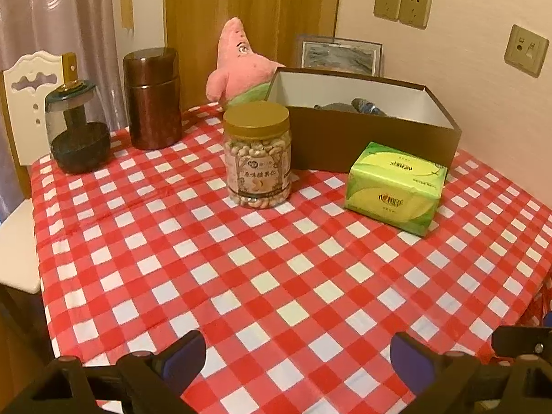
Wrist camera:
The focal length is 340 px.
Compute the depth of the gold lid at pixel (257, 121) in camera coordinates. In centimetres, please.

42.7 centimetres

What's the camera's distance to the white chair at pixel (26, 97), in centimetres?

74.7 centimetres

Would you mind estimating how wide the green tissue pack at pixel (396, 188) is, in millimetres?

133 millimetres

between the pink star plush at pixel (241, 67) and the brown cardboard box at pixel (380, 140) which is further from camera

The pink star plush

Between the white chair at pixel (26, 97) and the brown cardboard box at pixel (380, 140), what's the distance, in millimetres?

1085 millimetres

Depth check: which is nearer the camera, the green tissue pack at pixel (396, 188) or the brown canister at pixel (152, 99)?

The green tissue pack

